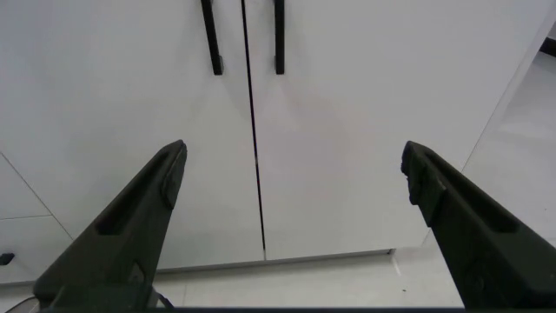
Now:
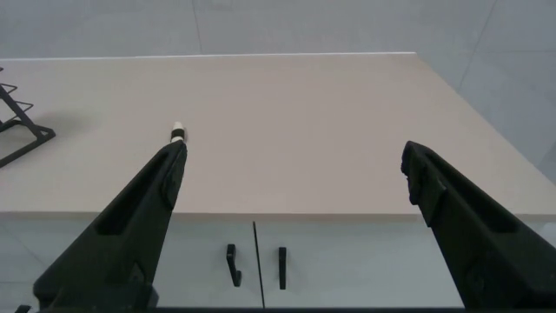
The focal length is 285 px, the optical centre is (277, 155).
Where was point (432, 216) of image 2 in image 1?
on the gripper
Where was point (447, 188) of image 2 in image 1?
on the gripper
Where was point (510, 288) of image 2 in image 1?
on the gripper
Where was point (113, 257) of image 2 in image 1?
on the gripper
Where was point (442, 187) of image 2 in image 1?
on the gripper
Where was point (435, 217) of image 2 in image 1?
on the gripper
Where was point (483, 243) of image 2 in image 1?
on the gripper
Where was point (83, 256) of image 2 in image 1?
on the gripper
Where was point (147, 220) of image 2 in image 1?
on the gripper
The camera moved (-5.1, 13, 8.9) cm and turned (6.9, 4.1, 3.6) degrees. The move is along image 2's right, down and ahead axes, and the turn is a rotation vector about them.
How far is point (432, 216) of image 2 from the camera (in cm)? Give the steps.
In image 1: it moves with the camera, so can't triangulate
Estimated depth ≈ 9.9 cm
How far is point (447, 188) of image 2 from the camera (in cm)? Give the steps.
In image 1: it moves with the camera, so can't triangulate
Estimated depth ≈ 9.2 cm
